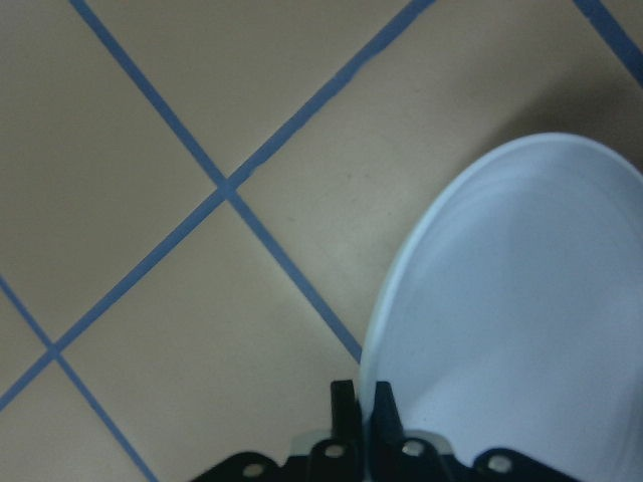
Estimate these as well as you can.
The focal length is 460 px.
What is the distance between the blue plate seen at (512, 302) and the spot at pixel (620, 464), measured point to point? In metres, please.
Roughly 0.107 m in a straight line.
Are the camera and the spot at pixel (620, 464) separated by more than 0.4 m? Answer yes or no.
No.
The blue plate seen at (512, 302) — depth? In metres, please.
I'd say 0.202 m.
